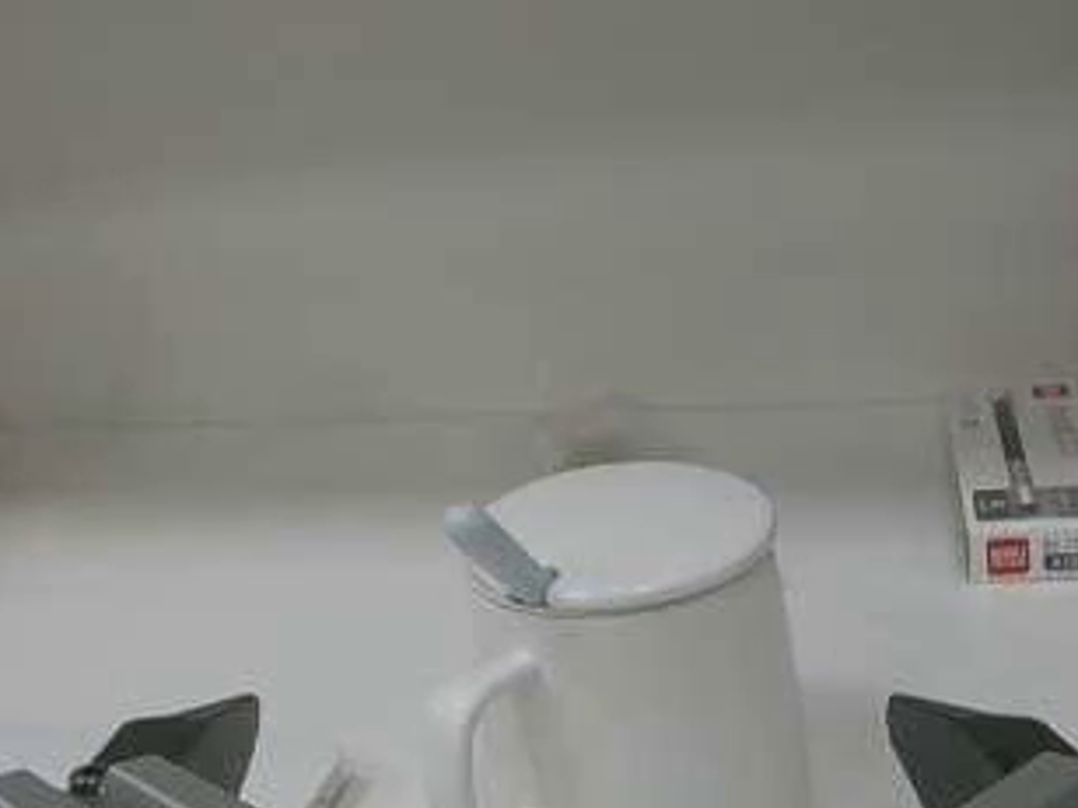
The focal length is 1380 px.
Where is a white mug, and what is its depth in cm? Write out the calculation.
Pixel: (628, 617)
Edges: (477, 650), (789, 650)
Size in pixels = 789 - 477 = 312 px
Real size ≈ 8.2 cm
Distance = focal length * real size / size in pixels = 1380 * 8.2 / 312 = 36.3 cm
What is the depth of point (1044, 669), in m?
0.441
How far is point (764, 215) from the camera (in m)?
0.653
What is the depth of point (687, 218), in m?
0.665
